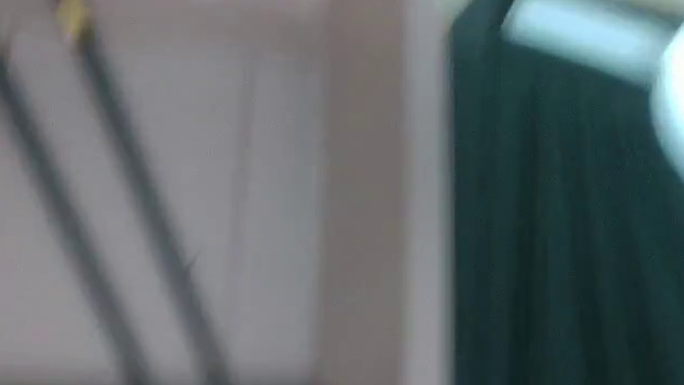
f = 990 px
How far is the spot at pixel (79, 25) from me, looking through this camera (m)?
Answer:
The depth is 0.465 meters.
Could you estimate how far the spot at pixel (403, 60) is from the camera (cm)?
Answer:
38.6 centimeters or so.
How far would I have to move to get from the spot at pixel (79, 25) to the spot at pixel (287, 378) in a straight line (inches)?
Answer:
Close to 7.3 inches.
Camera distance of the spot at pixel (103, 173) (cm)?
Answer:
It's about 43.6 centimeters away.
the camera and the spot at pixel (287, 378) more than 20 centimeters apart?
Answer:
yes
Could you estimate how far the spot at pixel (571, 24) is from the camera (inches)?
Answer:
Somewhere near 20.0 inches.
